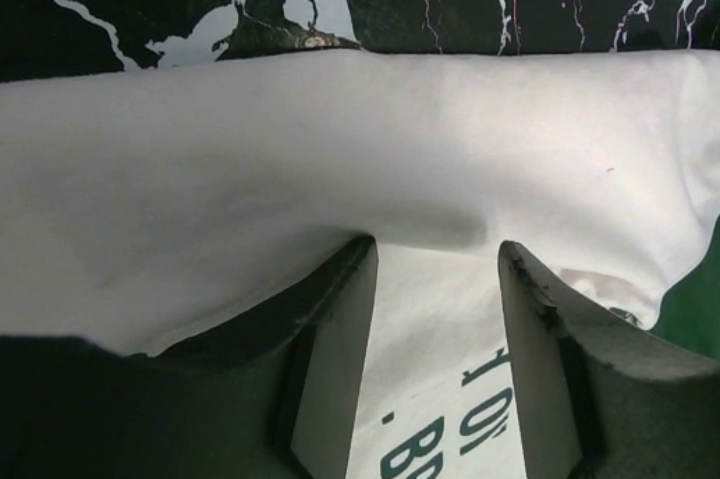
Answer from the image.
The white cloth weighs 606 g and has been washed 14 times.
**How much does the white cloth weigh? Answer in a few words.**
606 g

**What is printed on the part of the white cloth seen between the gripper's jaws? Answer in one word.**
Letters

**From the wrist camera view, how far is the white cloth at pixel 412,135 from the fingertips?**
~3.2 centimetres.

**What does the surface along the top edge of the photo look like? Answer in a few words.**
Black with white streaks

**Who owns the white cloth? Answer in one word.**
Unknown

